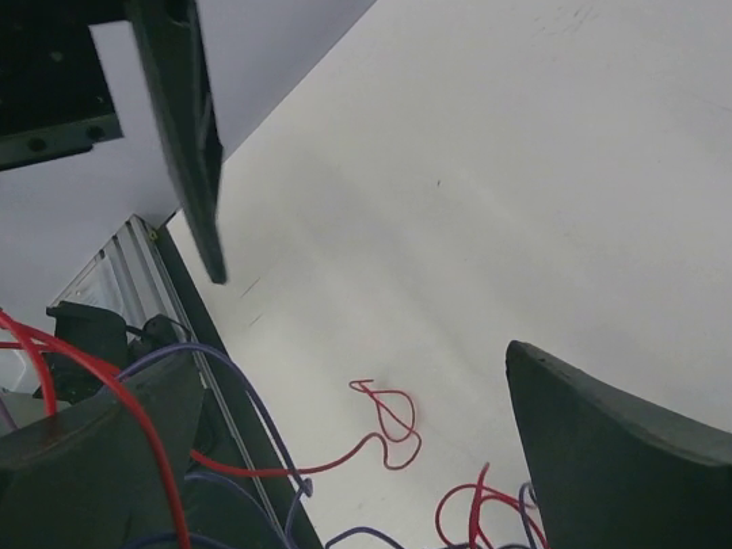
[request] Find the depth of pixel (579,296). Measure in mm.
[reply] approximately 383 mm
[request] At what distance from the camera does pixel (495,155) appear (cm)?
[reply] approximately 47.6 cm
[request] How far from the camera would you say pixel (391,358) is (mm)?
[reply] approximately 442 mm
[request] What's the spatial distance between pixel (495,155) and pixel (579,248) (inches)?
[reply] approximately 4.9 in
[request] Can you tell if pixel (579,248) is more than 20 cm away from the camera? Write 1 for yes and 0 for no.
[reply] 1
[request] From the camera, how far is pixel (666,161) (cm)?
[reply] approximately 39.3 cm
